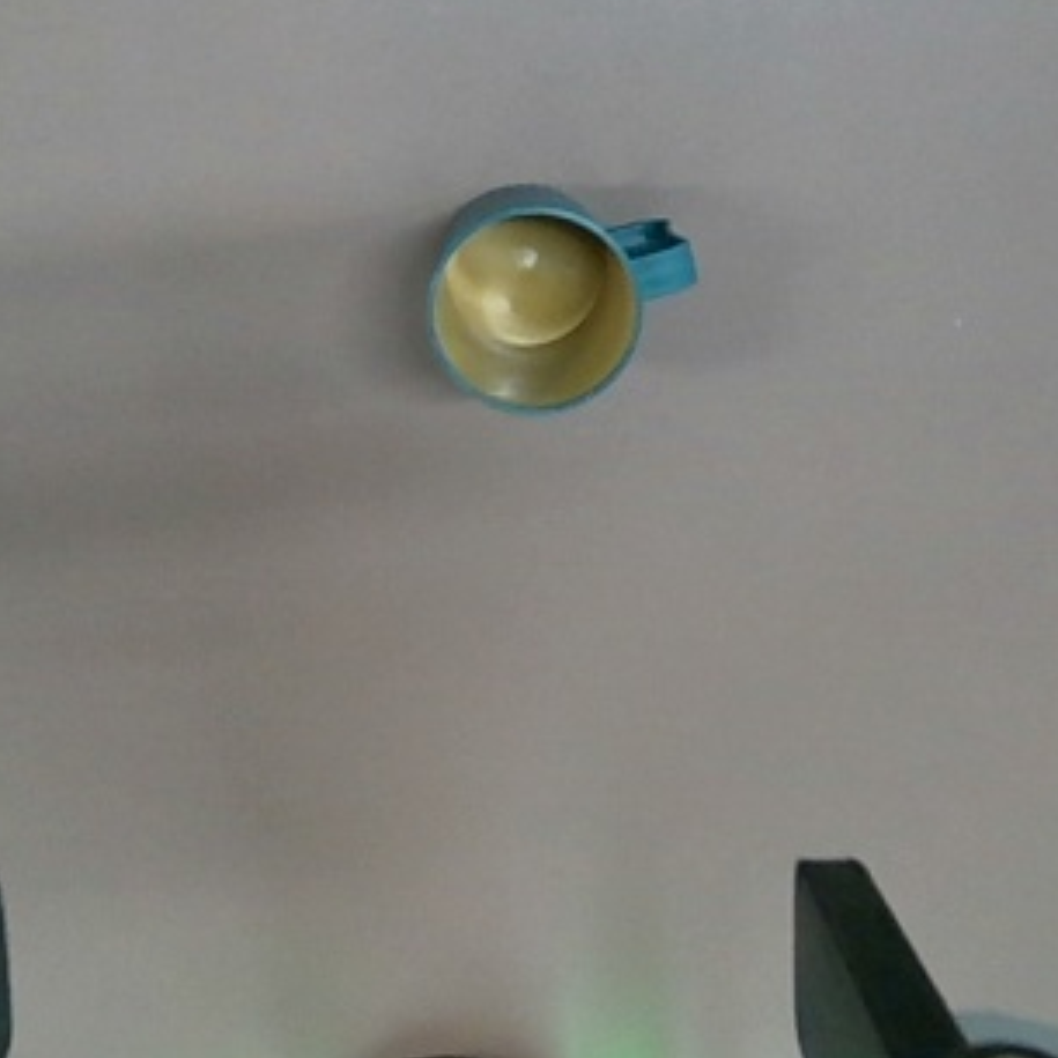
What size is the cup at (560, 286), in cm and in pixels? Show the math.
True size: about 9.2 cm
Endpoints: (526, 411), (582, 211)
Size in pixels = sqrt((582 - 526)^2 + (411 - 211)^2) = 208 px
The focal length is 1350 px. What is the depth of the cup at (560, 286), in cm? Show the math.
Distance = focal length * true size / size in pixels = 1350 * 9.2 / 208 = 59.7 cm
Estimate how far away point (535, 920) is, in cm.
71.0
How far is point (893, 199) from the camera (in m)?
0.60
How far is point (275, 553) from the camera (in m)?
0.65
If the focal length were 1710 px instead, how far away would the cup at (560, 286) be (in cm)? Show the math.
Distance = focal length * true size / size in pixels = 1710 * 9.2 / 208 = 75.6 cm
